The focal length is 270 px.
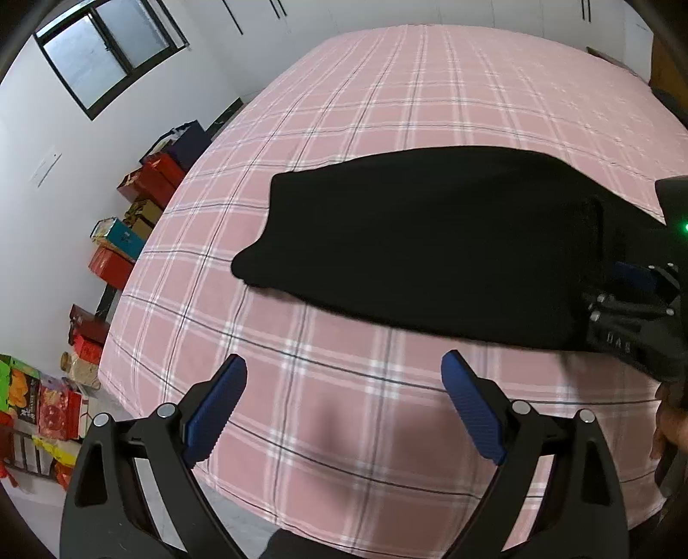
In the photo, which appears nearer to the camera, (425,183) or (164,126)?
(425,183)

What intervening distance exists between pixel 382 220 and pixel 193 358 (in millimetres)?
269

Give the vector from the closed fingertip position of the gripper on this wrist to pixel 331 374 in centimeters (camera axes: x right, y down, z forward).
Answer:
(-1.1, 4.9, 9.2)

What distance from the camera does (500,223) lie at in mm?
231

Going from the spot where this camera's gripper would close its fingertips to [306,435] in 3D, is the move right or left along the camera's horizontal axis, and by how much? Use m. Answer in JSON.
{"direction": "left", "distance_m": 0.032}

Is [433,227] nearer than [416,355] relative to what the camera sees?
No

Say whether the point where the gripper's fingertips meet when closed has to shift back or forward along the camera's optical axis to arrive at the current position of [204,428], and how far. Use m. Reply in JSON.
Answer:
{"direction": "back", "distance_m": 0.062}

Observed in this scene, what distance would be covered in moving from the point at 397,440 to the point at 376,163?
31.0 cm

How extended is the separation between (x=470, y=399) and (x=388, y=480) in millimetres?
146

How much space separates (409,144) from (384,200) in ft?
0.406

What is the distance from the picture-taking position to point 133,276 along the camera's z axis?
387 mm

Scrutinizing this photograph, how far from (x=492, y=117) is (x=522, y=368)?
0.383 m

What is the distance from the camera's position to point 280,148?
41.8 cm

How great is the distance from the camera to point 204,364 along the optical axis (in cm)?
25.9

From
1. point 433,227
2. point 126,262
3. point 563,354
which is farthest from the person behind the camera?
point 126,262

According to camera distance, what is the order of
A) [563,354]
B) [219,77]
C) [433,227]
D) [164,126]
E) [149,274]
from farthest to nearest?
[219,77] → [164,126] → [149,274] → [433,227] → [563,354]

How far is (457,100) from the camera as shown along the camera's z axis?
36.7 cm

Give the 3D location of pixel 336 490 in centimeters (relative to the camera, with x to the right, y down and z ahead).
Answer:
(-0.7, 18.0, 17.2)

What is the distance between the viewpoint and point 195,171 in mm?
485

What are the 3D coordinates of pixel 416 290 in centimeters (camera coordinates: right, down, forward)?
(6.6, 1.0, 23.3)

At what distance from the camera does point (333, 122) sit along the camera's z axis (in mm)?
417

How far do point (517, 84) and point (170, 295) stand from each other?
0.779m

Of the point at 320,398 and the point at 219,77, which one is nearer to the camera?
the point at 320,398

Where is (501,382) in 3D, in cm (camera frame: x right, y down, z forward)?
(13.2, 8.6, 18.1)

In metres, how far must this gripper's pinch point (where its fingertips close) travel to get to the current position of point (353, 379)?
0.099

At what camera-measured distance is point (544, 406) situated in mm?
156

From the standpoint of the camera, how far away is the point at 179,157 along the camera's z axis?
4.220 ft
